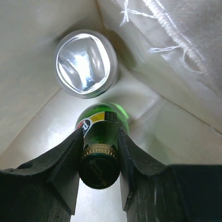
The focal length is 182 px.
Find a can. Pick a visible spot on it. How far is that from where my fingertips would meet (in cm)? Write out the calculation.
Where the fingertips would meet: at (100, 132), depth ~ 14.9 cm
Can: at (86, 64), depth ~ 14.6 cm
Forward = object depth - fingertip depth = 14.6 - 14.9 = -0.3 cm
Right of the fingertips ~ -1.1 cm
Down from the fingertips ~ -5.5 cm
Straight-line distance = sqrt(forward**2 + right**2 + down**2) = sqrt((-0.3)**2 + (-1.1)**2 + (-5.5)**2) = 5.6 cm
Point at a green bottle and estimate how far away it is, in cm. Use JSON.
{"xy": [103, 124], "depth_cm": 15.4}
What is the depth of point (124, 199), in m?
0.10
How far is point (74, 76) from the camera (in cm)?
14.8
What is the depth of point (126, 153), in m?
0.09
